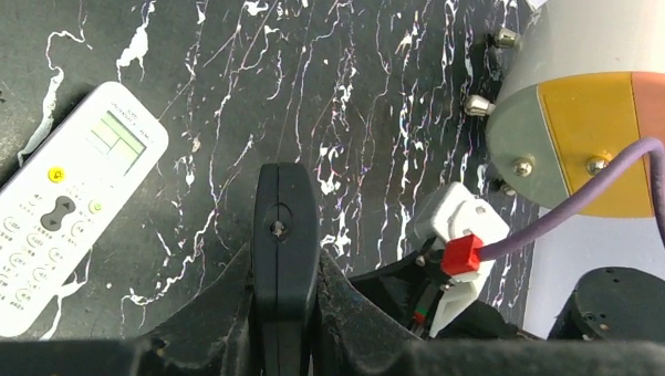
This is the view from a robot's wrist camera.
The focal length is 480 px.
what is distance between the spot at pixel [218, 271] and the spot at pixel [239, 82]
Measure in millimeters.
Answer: Approx. 132 mm.
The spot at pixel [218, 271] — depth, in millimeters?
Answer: Approx. 322 mm.
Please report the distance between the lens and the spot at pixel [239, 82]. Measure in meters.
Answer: Approx. 0.33 m.
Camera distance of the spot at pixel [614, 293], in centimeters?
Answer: Approx. 24 cm.
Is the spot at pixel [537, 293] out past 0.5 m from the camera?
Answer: Yes.
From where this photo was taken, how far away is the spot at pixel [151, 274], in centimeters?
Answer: Approx. 28 cm.
